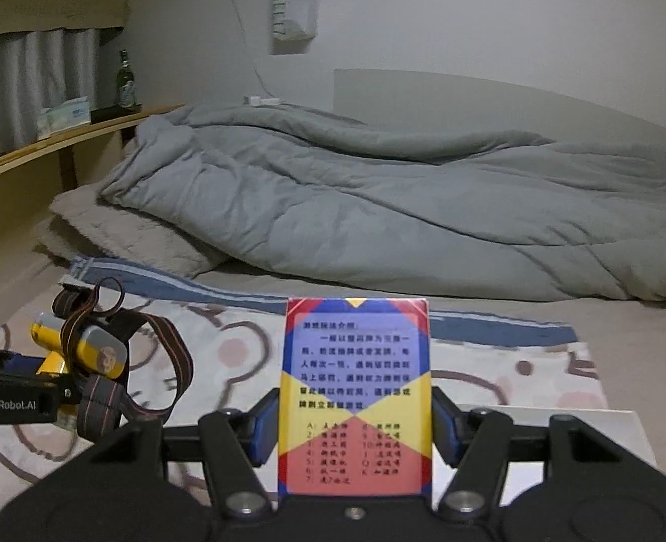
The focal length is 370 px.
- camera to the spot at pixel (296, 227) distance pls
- It's roughly 69.9 centimetres from the lens.
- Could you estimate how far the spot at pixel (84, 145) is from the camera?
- About 96.8 centimetres from the camera.
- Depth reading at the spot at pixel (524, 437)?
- Roughly 7.7 centimetres from the viewpoint.
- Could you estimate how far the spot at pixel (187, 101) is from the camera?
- I'd estimate 119.4 centimetres.
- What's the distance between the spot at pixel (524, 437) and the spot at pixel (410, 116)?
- Around 111.6 centimetres, point to point.
